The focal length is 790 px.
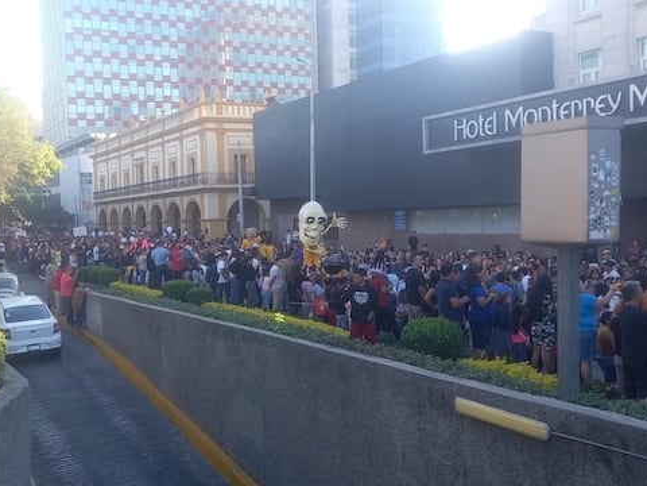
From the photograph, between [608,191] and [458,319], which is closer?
[608,191]

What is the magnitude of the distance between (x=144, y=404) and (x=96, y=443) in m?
1.99

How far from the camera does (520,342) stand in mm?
10691

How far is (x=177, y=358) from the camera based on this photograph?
475 inches

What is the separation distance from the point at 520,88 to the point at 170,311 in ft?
49.5

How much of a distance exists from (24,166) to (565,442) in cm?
3413

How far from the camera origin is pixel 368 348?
7.81 metres

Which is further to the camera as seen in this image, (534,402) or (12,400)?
(12,400)

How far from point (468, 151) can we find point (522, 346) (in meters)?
13.6

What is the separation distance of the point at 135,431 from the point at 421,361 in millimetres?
5705

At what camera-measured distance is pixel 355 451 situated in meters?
7.46

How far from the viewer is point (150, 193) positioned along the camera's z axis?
5737 cm

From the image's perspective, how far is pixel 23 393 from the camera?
8.28 meters

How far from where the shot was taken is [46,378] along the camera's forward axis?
1398cm

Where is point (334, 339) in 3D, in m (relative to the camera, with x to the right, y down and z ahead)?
(0.12, 1.03, 8.47)

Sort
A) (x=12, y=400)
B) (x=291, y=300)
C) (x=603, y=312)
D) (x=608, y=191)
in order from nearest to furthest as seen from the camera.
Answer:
1. (x=608, y=191)
2. (x=12, y=400)
3. (x=603, y=312)
4. (x=291, y=300)

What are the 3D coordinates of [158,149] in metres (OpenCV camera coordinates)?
(-12.06, -6.84, 56.83)

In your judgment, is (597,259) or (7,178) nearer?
(597,259)

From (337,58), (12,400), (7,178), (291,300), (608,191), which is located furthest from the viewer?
(337,58)

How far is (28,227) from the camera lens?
69.5 m

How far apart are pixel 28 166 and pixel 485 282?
28539 mm

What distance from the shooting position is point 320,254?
18.7m

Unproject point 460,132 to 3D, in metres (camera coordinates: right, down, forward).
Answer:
(3.75, -3.03, 22.07)
